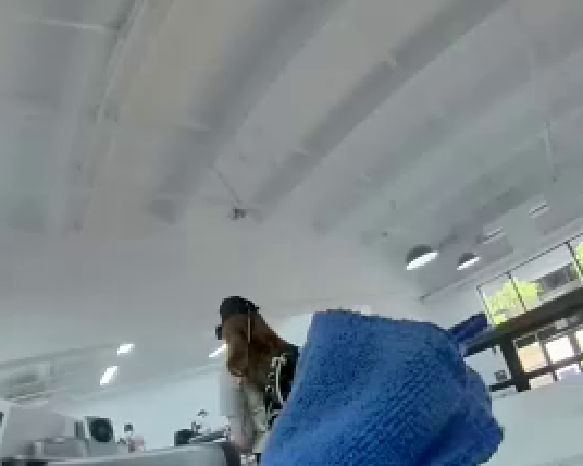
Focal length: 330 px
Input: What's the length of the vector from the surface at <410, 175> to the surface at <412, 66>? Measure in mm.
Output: About 2089 millimeters.
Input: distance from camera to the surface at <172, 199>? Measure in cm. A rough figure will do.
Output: The depth is 401 centimeters.
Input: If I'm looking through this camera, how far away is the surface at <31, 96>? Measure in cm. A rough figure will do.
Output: I'd estimate 216 centimeters.
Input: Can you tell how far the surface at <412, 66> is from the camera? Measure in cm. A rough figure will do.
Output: It's 378 centimeters away.
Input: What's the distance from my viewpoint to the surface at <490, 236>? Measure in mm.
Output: That's 6921 millimeters.
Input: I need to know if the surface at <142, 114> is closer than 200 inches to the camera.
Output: yes
